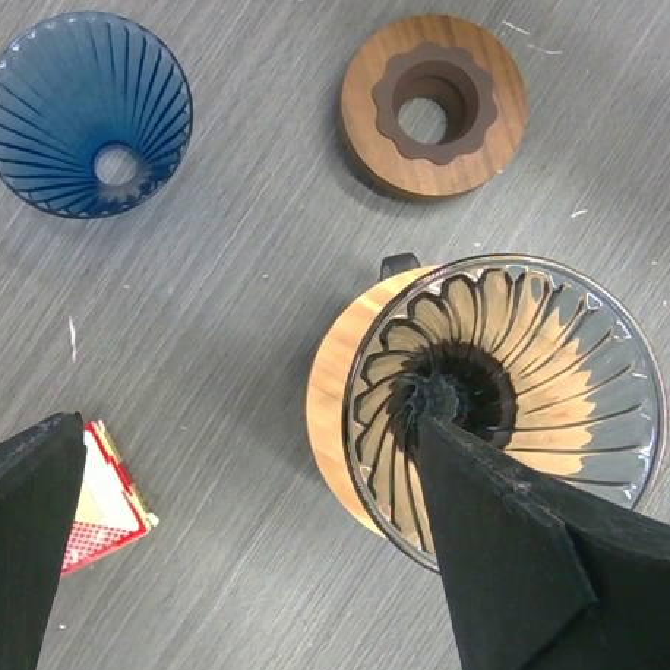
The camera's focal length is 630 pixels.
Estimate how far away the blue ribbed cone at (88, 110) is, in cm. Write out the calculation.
Real size ≈ 9.4 cm
Edges: (11, 188), (158, 41)
Size in the image = √((158 − 11)² + (188 − 41)²) = 208 px
Depth = focal length × real size ÷ size in the image = 630 × 9.4 ÷ 208 = 28.5 cm
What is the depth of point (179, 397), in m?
0.355
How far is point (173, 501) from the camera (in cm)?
35.2
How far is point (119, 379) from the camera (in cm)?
35.5
